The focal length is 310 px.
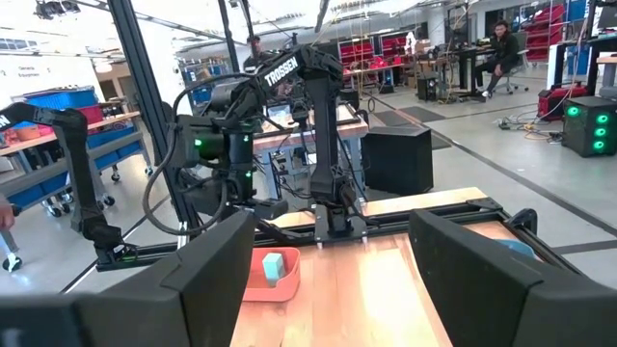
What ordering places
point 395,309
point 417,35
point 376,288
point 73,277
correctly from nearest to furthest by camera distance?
point 395,309
point 376,288
point 73,277
point 417,35

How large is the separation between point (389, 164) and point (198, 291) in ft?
8.817

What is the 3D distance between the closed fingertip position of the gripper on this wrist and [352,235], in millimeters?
633

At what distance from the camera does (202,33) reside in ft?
15.228

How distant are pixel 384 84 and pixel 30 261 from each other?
219.71 inches

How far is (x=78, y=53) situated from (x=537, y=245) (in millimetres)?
5624

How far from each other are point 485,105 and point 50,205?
6.403 meters

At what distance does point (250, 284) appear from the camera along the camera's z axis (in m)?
0.634

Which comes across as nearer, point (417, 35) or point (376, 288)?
point (376, 288)

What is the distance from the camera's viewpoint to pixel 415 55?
17.632 feet

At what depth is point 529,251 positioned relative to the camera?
0.510 metres

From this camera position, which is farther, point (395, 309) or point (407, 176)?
point (407, 176)

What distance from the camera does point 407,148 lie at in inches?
98.76

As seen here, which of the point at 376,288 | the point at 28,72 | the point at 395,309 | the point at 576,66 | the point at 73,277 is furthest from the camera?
the point at 28,72

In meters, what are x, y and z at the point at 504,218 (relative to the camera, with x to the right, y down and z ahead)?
(0.434, 0.105, 0.679)

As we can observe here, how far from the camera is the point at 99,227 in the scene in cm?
74.4

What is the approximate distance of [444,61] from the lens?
5389 millimetres

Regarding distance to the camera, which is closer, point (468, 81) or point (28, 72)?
point (28, 72)

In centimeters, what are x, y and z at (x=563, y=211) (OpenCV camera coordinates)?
(175.3, 28.0, 210.9)

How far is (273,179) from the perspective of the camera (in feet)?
6.769

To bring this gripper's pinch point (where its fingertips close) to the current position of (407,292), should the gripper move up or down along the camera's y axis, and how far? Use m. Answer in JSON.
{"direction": "down", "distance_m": 0.197}

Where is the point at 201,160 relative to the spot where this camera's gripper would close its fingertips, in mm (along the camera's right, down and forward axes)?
(-170, -34, 364)

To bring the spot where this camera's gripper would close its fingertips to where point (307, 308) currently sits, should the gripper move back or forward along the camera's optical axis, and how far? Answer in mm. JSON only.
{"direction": "forward", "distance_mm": 447}

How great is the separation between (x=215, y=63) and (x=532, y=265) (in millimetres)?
5370

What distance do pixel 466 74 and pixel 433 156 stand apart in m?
2.881

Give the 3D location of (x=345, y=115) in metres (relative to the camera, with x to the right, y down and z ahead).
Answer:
(0.273, -0.392, 2.207)

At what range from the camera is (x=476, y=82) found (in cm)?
551.2
